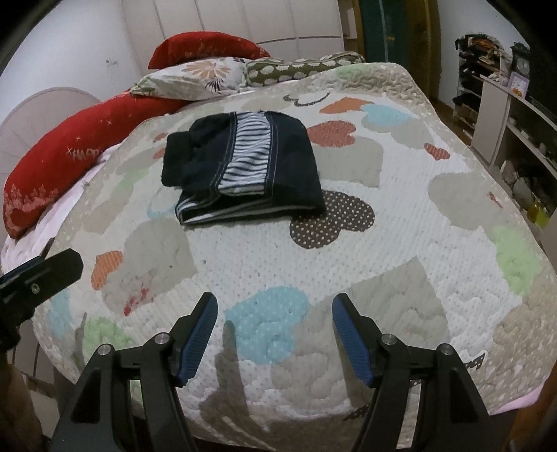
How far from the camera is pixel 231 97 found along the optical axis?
55.7cm

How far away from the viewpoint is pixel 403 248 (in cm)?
14.9

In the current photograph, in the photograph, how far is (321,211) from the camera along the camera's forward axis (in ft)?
0.62

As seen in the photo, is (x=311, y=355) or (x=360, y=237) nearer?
(x=311, y=355)

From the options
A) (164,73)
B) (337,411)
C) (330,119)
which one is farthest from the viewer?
(164,73)

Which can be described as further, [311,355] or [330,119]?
[330,119]

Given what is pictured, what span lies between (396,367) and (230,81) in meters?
0.85

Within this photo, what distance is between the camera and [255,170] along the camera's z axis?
0.18 meters

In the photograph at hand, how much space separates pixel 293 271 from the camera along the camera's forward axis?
0.510ft

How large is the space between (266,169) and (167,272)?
0.424 feet

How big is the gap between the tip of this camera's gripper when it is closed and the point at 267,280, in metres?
0.03

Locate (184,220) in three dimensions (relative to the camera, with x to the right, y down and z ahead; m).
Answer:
(-0.091, -0.019, 0.203)

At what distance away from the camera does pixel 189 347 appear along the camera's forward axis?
72 mm

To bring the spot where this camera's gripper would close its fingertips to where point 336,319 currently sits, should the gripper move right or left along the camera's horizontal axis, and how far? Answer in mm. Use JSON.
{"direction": "right", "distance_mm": 34}

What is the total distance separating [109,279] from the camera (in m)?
0.18

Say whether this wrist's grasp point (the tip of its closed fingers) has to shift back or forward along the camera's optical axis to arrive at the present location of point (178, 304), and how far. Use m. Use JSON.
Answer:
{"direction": "forward", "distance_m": 0.026}

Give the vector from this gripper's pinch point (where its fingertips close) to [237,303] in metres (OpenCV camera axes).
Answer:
(-0.028, 0.010, 0.018)

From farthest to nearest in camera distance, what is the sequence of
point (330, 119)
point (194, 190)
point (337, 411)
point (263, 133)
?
point (330, 119) → point (263, 133) → point (194, 190) → point (337, 411)

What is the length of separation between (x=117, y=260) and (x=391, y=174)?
0.33m

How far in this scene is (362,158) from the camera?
0.23m

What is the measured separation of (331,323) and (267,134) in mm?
189

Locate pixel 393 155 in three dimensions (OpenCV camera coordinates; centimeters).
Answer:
(15.1, -10.6, 22.7)

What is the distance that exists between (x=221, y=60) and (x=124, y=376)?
985 mm

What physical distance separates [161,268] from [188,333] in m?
0.12

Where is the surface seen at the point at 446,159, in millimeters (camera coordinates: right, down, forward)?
(242, -113, 212)

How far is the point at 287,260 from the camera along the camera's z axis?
162 mm
